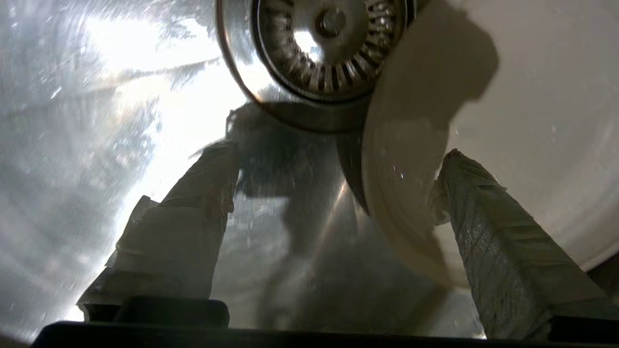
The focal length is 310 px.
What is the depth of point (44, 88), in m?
0.167
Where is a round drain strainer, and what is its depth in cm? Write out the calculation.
Position in the image: (330, 39)
Edge pixels: (263, 50), (390, 50)
Apparent size = 390 − 263 = 127 px
True size ≈ 7.4 cm
Depth = focal length × true size / apparent size = 310 × 7.4 / 127 = 18.1 cm
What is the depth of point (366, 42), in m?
0.180
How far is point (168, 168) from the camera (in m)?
0.191
